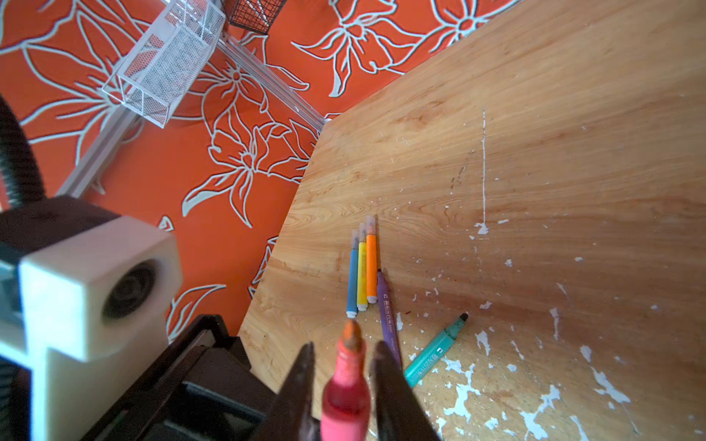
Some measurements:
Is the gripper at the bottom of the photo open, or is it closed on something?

It appears to be closed on a pink object with an orange tip.

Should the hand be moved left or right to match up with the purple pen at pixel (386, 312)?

right

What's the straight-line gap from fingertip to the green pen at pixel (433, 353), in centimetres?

about 19.2 cm

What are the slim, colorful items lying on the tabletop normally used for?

They are normally used for drawing, writing or coloring.

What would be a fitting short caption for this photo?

Colorful markers on a worn wooden table

